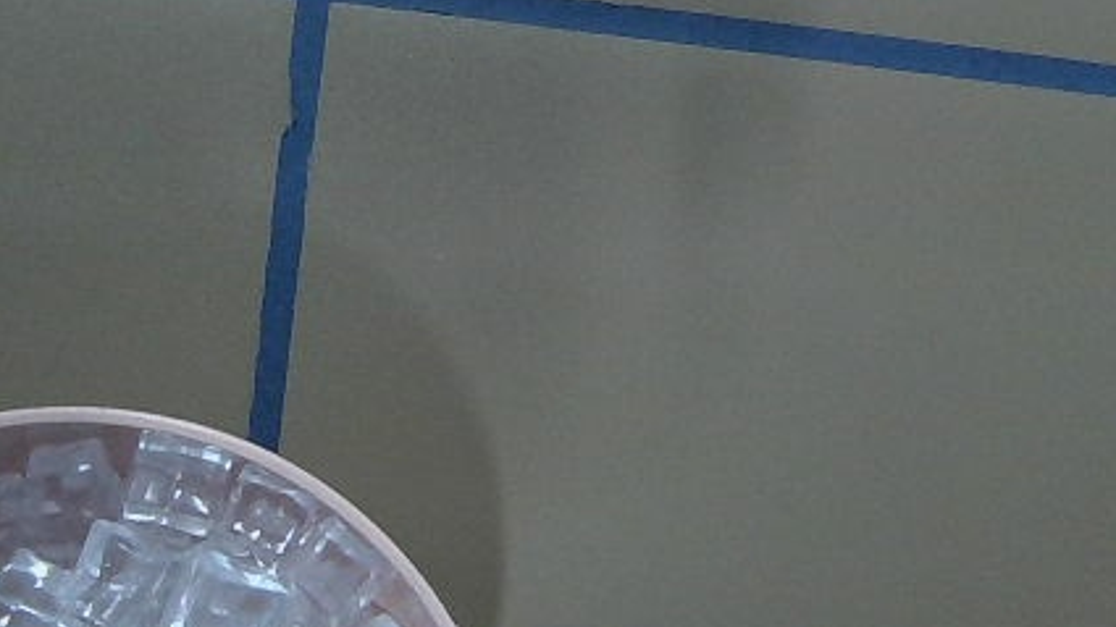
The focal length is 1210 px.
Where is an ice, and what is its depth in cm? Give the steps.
Pixel: (182, 478)
Endpoints: (130, 472), (224, 496)
Apparent span = √((224 - 130)² + (496 - 472)²) = 97 px
Actual span ≈ 2.5 cm
Depth = focal length × actual span / apparent span = 1210 × 2.5 / 97 = 31.2 cm
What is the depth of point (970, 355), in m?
0.386
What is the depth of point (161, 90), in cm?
36.9
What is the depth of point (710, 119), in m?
0.379
